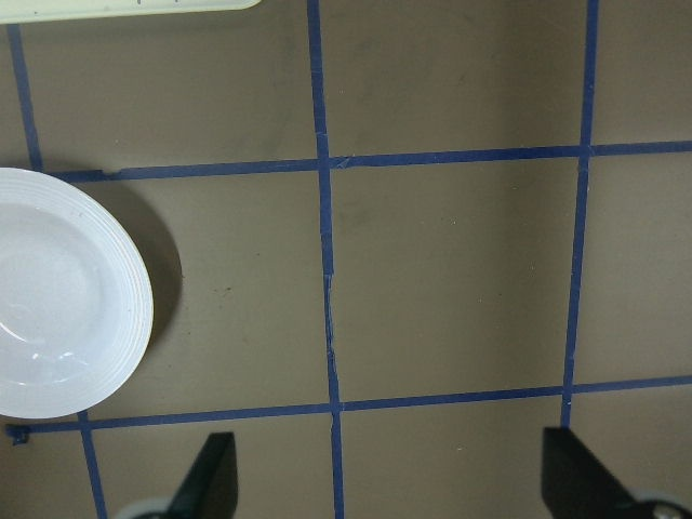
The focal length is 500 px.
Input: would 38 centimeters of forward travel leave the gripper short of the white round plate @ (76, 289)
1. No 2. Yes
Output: 1. No
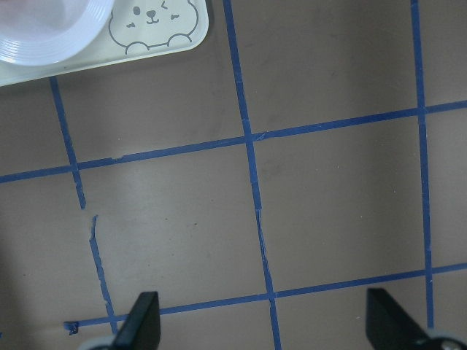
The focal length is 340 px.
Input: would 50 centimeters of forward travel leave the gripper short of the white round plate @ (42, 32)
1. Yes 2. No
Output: 2. No
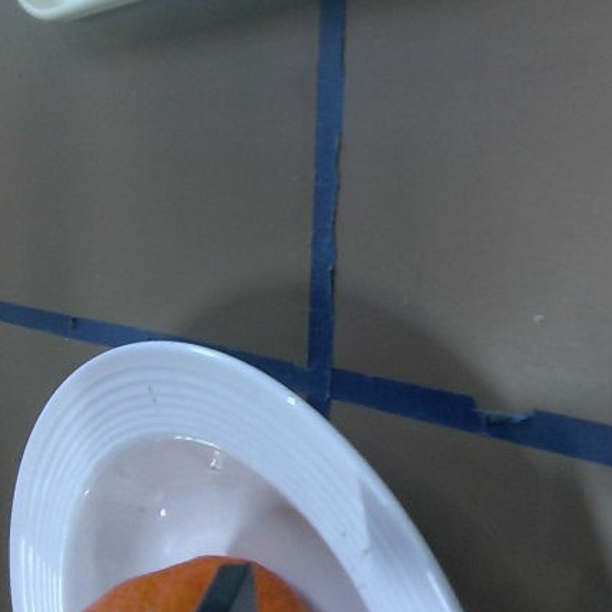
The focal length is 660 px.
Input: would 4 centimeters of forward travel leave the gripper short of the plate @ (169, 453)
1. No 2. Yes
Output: 2. Yes
